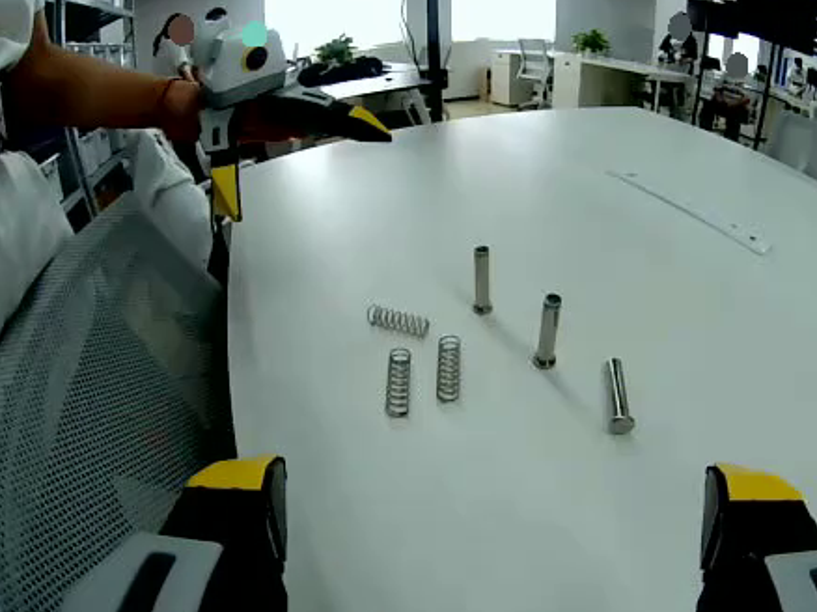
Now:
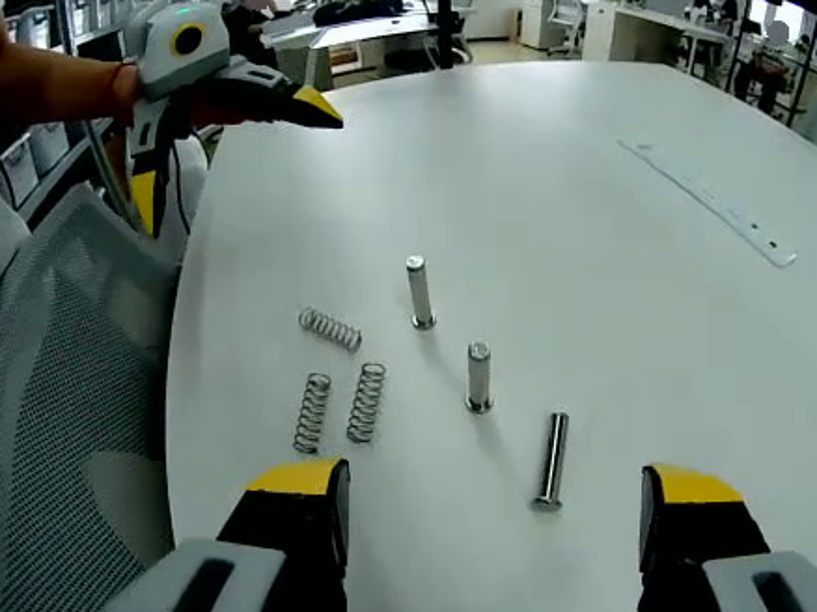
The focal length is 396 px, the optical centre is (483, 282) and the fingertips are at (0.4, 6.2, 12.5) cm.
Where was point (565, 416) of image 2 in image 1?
[619, 361]
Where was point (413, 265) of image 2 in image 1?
[480, 246]
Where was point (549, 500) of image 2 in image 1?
[624, 418]
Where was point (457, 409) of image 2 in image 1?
[526, 368]
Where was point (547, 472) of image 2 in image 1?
[615, 399]
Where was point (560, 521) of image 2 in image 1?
[634, 441]
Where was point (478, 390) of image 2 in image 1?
[546, 346]
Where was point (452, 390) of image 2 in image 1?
[518, 354]
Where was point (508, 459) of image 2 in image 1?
[577, 403]
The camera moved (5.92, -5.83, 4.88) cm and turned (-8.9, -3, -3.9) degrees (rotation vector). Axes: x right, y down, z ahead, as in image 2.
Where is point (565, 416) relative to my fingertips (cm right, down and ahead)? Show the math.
Same point in image 1: (619, 361)
Lens distortion: small
With the camera's turn undone = (619, 361) rotated by (8.9, 3, 3.9) degrees = (636, 309)
Disparity in y = 309 − 416 = -107 px
Pixels from centre = 309 − 282 = 27 px
Depth = (focal length × move down − pixels from centre × move ahead) ÷ disparity = (396 × (-5.83) − 27 × 4.88) ÷ (-107) = (-2308.68 − 131.76) ÷ (-107) = -2440.44 ÷ (-107) = 22.8 cm
Right of the camera ≈ 4.9 cm
Down from the camera ≈ 8.2 cm
Offset = (right, down, depth) − fingertips = (4.9, 8.2, 22.8) − (0.4, 6.2, 12.5) = (4.5, 2.0, 10.3) cm
Between the fingers? no
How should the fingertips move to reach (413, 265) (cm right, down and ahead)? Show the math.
Same point in image 1: (480, 246)
Lens distortion: small
With the camera's turn undone = (480, 246) rotated by (8.9, 3, 3.9) degrees = (506, 183)
Disparity in x = 506 − 413 = 93 px
Pixels from centre = 506 − 483 = 23 px
Depth = (focal length × move right − pixels from centre × move ahead) ÷ disparity = (396 × 5.92 − 23 × 4.88) ÷ 93 = (2344.32 − 112.24) ÷ 93 = 2232.08 ÷ 93 = 24.0 cm
Right of the camera = (x − centre x) × depth ÷ focal length = (413 − 483) × 24.0 ÷ 396 = -4.2 cm
Down from the camera = (y − centre y) × depth ÷ focal length = (265 − 282) × 24.0 ÷ 396 = -1.0 cm
Offset = (right, down, depth) − fingertips = (-4.2, -1.0, 24.0) − (0.4, 6.2, 12.5) = (-4.6, -7.2, 11.5) cm
Between the fingers? no
